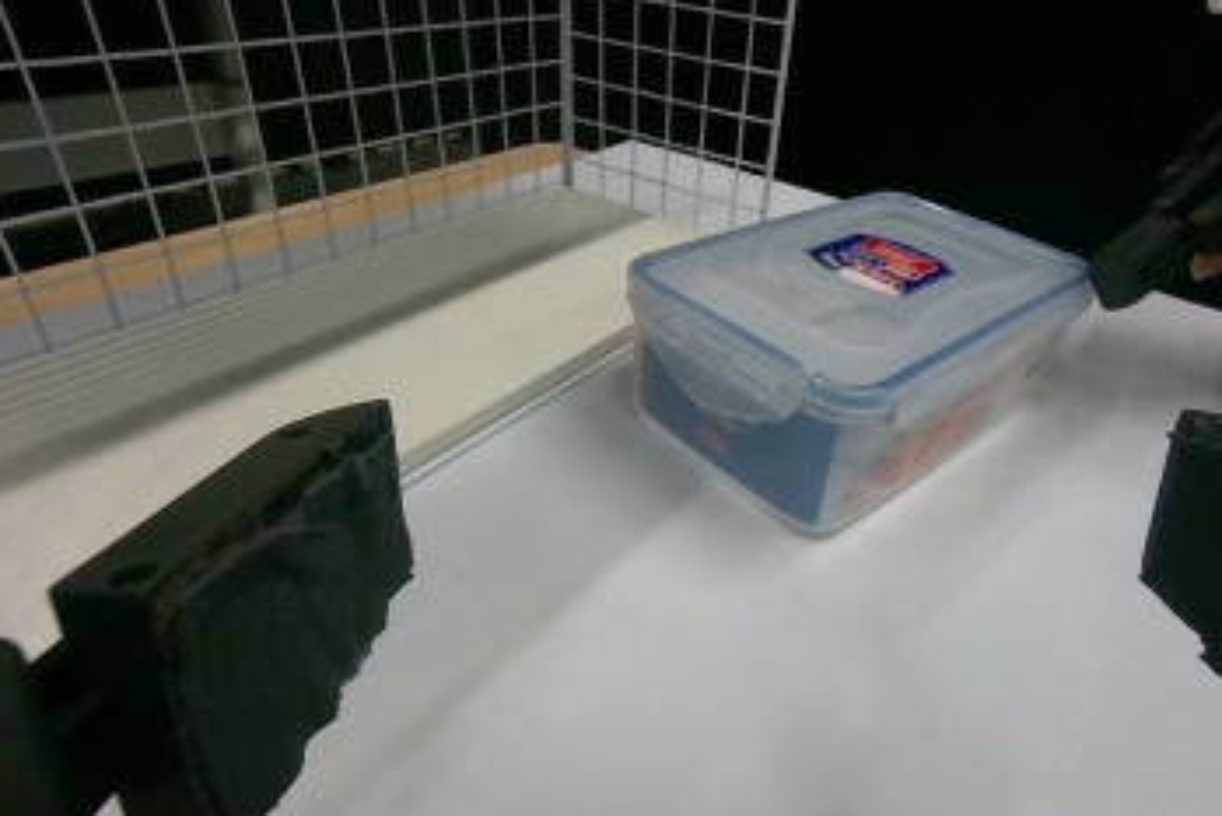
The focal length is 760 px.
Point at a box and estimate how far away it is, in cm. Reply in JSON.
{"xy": [856, 348], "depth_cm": 25.9}
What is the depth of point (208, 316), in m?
0.336
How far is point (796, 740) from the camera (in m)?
0.208
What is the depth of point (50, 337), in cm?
32.5
